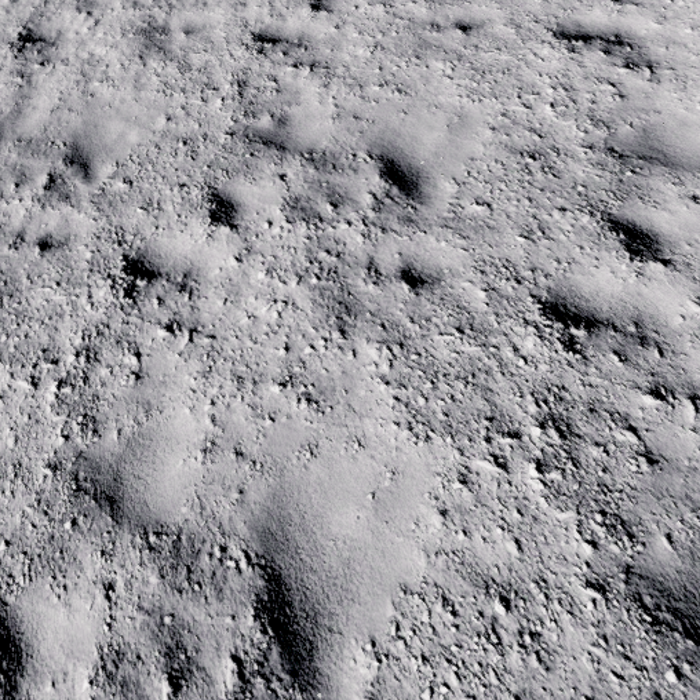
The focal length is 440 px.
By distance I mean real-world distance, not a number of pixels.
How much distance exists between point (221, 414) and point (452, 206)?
2960 millimetres

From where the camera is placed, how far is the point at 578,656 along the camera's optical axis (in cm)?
248

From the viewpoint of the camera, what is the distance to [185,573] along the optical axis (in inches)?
123

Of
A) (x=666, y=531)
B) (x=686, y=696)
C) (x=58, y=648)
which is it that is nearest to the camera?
(x=686, y=696)

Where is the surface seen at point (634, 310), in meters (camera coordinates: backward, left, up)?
(-3.50, -2.35, 0.32)

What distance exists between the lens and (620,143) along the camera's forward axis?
4457mm

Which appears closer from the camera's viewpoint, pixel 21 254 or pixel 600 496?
pixel 600 496

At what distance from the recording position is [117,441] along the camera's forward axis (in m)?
3.73

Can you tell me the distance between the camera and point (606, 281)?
368 cm

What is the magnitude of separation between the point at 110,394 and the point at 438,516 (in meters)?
2.97

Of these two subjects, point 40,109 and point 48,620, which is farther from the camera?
point 40,109

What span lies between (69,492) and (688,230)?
5.67 meters

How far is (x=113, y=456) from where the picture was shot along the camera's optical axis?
3672mm

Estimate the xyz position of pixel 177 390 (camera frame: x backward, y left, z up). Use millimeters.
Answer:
(-3872, 1474, -352)

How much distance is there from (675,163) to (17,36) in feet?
32.3

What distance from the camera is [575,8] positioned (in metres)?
5.65

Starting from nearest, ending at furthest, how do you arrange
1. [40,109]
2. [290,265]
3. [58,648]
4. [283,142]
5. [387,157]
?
[58,648] → [290,265] → [387,157] → [283,142] → [40,109]

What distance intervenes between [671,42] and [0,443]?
8189mm

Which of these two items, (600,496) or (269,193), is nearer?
(600,496)

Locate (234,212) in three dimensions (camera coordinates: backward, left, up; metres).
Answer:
(-4.85, 1.22, 1.47)

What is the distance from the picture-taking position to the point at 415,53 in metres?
5.77

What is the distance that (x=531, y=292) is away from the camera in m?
3.75

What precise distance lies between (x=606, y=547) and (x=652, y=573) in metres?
0.28
